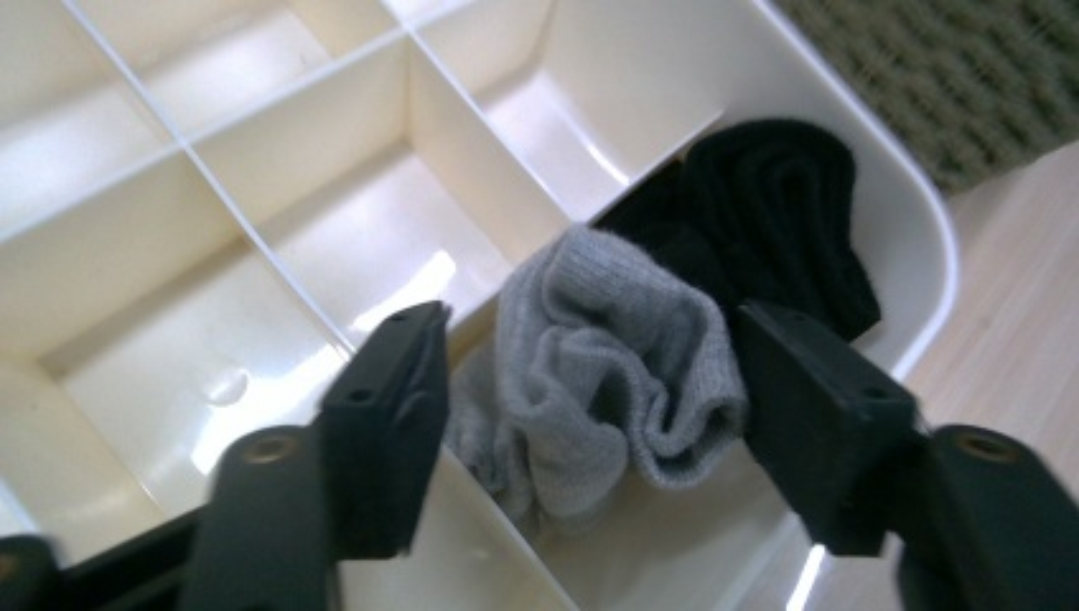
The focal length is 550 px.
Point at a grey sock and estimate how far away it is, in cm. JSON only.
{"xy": [617, 390], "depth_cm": 9.8}
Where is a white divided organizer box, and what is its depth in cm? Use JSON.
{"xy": [293, 166], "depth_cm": 14.6}
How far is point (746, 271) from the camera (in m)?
0.12
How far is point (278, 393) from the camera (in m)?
0.15
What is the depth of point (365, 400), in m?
0.07
